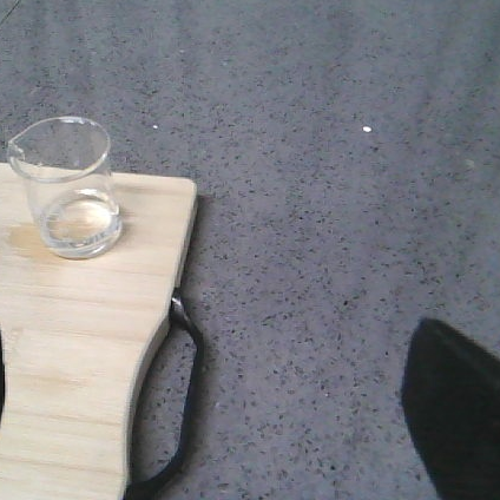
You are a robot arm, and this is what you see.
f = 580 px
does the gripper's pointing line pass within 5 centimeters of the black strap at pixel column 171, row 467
no

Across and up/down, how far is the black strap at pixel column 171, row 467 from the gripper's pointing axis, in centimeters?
left: 1.7 centimeters, down: 10.9 centimeters

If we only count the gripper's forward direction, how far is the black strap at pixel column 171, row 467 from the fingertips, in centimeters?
8.2 centimeters

